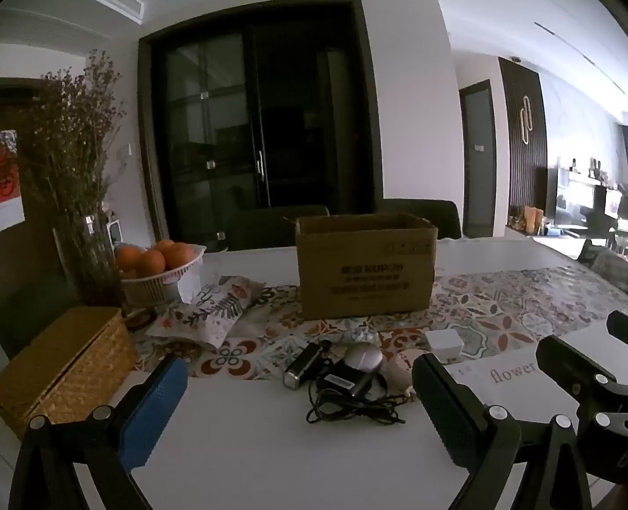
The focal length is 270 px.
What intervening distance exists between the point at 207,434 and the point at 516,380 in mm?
404

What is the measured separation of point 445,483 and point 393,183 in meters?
1.632

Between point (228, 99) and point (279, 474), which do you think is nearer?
point (279, 474)

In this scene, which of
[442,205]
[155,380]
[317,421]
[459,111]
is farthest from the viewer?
[459,111]

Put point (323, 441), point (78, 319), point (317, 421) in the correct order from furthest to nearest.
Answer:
point (78, 319)
point (317, 421)
point (323, 441)

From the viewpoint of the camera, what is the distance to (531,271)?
1.898ft

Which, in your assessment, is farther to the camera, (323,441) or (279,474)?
(323,441)

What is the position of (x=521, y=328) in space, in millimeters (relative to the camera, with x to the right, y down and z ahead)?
(374, 120, 367)

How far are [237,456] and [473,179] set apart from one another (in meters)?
4.007

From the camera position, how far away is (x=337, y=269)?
41.9cm

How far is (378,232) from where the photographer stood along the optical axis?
40.1cm

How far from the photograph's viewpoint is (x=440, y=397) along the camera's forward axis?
0.077 meters

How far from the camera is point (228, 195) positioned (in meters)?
1.742

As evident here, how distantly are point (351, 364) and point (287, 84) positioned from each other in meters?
1.772

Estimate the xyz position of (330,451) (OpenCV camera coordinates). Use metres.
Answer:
(0.019, 0.196, 0.221)

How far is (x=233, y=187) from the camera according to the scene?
1.723 metres

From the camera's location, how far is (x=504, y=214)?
8.194ft

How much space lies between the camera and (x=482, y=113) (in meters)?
2.608

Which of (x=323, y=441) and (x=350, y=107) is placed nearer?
(x=323, y=441)

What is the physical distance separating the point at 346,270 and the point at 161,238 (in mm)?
1709

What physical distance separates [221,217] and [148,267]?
4.428ft

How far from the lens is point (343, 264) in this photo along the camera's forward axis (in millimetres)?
416

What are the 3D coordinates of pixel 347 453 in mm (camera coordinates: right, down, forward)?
(36, 196, 217)
